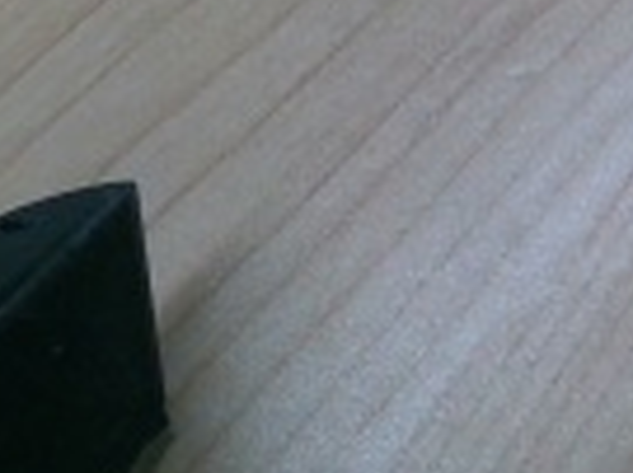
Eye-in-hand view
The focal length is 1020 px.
**Which is the more distant of pixel x=58, y=44 and pixel x=555, y=391? Format: JSON**
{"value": "pixel x=58, y=44"}

**what's the real distance pixel x=461, y=124 to pixel x=21, y=227
Answer in cm. Round it. Format: JSON**
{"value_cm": 5}

**What's nearer the camera in this picture, pixel x=527, y=100 or pixel x=100, y=461? Format: JSON**
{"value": "pixel x=100, y=461"}

**Is pixel x=461, y=124 out past 6 centimetres from the camera? Format: JSON**
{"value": true}

**How long would a straight line from pixel x=58, y=44 to pixel x=100, y=461 be? Answer in cm. Round it. Format: JSON**
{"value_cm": 6}

**the depth at pixel x=21, y=227? Answer in cm. Round it. Format: JSON**
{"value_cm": 8}

**Straight-line distance, pixel x=555, y=391 to pixel x=213, y=241? Answer in cm. Round it. Format: JSON**
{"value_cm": 4}

**Work out how far pixel x=213, y=241 is from the camera's viewpoint. Answer in cm. Round it. Format: JSON**
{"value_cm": 11}

